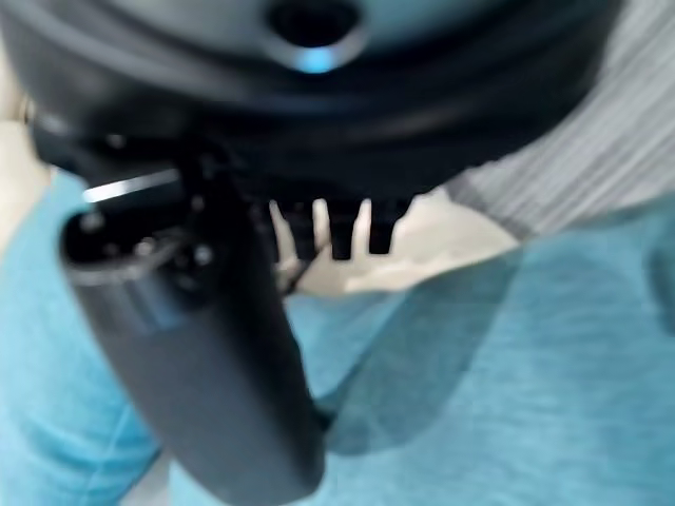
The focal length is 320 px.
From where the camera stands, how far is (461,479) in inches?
4.17

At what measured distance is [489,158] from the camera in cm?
6.3

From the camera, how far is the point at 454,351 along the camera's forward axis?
126 millimetres

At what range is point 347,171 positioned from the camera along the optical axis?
0.06 m

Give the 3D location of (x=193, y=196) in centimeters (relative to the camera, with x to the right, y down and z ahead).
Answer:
(-2.9, -1.4, 6.5)

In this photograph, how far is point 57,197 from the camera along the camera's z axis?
6.89 inches

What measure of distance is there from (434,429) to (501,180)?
0.56 m

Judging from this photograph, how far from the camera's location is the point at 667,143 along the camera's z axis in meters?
0.43

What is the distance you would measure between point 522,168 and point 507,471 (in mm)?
570

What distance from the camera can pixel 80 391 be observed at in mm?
173

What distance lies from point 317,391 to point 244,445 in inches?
2.35

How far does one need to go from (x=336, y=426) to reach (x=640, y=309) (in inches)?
4.59

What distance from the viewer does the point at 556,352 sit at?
104mm

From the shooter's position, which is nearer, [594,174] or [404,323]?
[404,323]

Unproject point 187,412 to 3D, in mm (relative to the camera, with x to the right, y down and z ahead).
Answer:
(-39, 39, 83)

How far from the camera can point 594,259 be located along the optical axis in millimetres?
112

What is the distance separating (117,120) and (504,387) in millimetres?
128

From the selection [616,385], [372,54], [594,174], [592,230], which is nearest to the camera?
[372,54]

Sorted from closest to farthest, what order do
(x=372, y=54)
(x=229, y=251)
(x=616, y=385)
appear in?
(x=372, y=54)
(x=229, y=251)
(x=616, y=385)

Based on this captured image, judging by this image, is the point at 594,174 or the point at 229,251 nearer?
the point at 229,251

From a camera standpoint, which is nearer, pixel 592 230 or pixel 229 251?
pixel 229 251

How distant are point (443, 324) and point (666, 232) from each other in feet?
0.26

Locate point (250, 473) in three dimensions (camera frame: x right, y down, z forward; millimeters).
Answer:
(-28, 68, 102)
